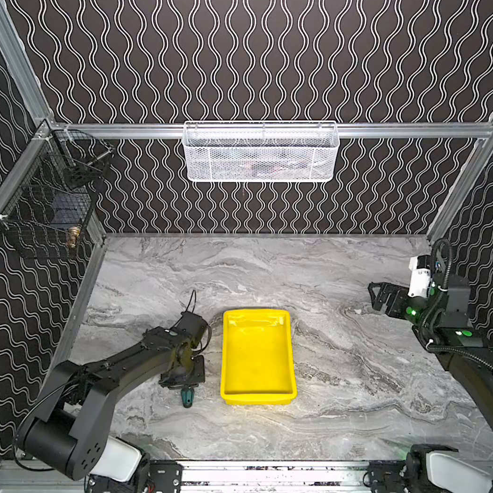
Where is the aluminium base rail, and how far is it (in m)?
(206, 484), 0.771 m
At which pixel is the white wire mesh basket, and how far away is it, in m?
(234, 152), 0.614 m
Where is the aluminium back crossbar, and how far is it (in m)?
(59, 131), 0.931 m
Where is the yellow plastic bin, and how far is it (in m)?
(258, 362), 0.927 m
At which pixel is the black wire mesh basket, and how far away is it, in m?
(53, 204), 0.925 m
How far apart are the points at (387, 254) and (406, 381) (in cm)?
44.5
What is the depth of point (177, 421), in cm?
85.0
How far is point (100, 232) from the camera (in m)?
1.23
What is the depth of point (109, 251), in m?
1.19
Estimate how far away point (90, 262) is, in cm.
122.0
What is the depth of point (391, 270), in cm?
114.8
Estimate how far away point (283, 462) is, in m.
0.79
